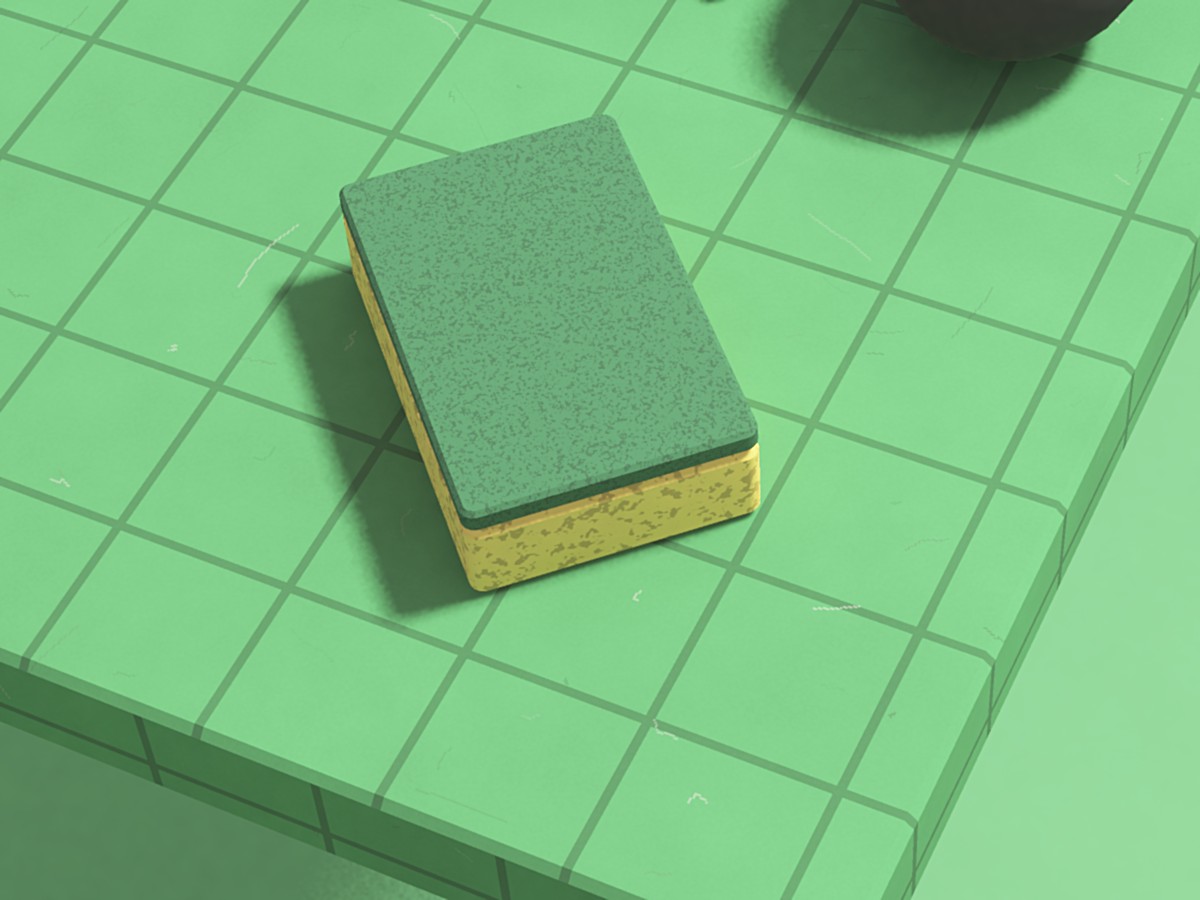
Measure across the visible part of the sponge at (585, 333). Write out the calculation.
Physical size ≈ 6.5 cm
Opposite edges: (402, 403), (695, 292)
Size in pixels = √((695 - 402)² + (403 - 292)²) = 313 px
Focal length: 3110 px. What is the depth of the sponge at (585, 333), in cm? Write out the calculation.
Distance from the camera = focal length · physical size / size in pixels = 3110 · 6.5 / 313 = 64.6 cm
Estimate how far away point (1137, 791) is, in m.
1.66
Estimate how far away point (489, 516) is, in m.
0.61
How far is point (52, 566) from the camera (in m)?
0.64
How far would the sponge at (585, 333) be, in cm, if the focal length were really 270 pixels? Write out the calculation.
Distance from the camera = focal length · physical size / size in pixels = 270 · 6.5 / 313 = 5.6 cm
